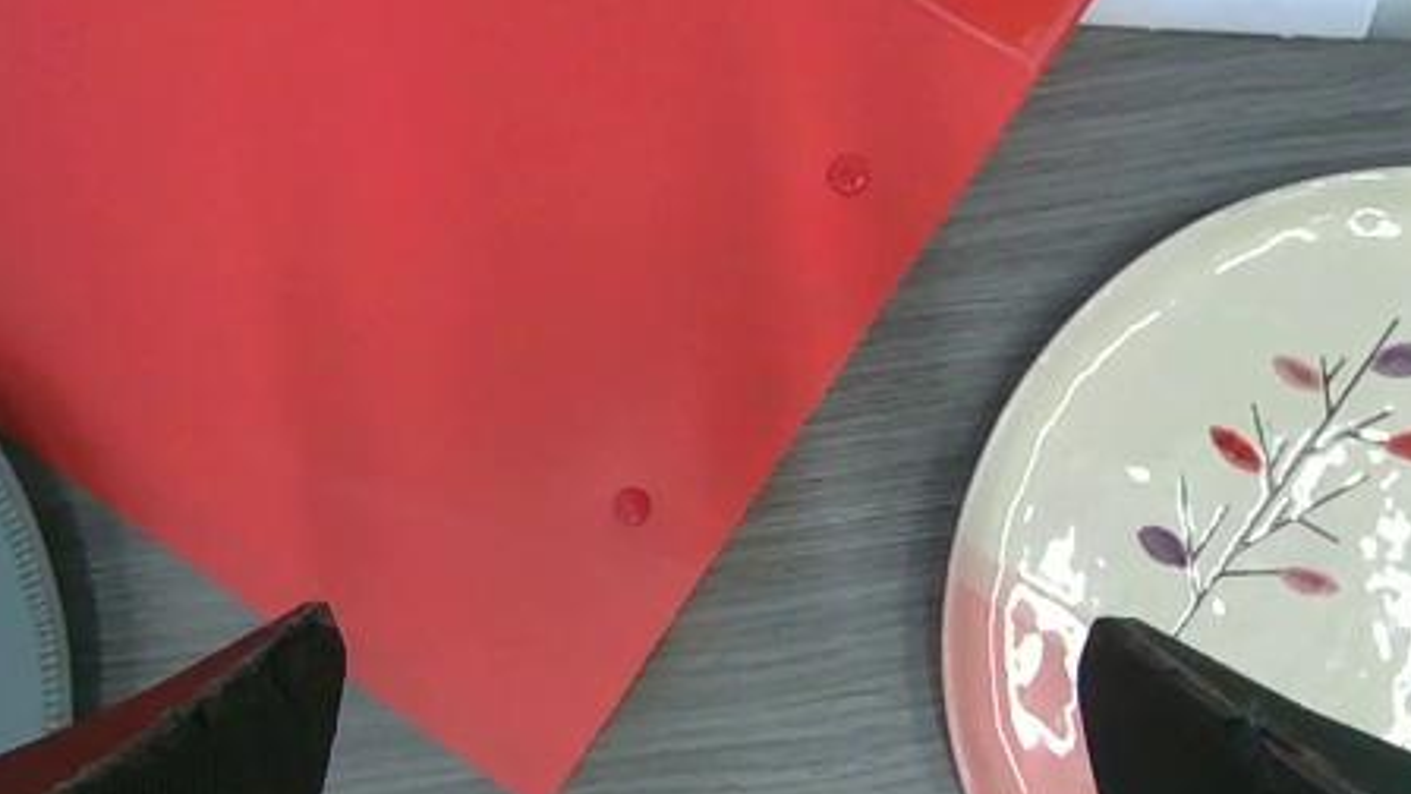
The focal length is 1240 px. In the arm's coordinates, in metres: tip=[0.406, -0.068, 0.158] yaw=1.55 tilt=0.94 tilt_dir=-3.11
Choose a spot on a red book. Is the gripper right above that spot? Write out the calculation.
Red book: at (401, 143)
Where the gripper would land: (767, 596)
Gap right in the image ≈ -0.083 m
Gap up in the image ≈ 0.103 m
Image right, in the arm's axes = (cos(yaw), sin(yaw)) = (cos(1.55), sin(1.55)) = (0.021, 1.000)
Image up, in the arm's axes = (-sin(yaw), cos(yaw)) = (-1.000, 0.021)
Move = gap right × image right + gap up × image up = -0.083 × (0.021, 1.000) + 0.103 × (-1.000, 0.021) = (-0.105, -0.081) m
Goal = tip + move = (0.406, -0.068) + (-0.105, -0.081) = (0.301, -0.149) m
Length of the move = √((-0.105)² + (-0.081)²) = 0.133 m
Lined up (within 0.02 m)? 0.133 ≥ 0.02, so no
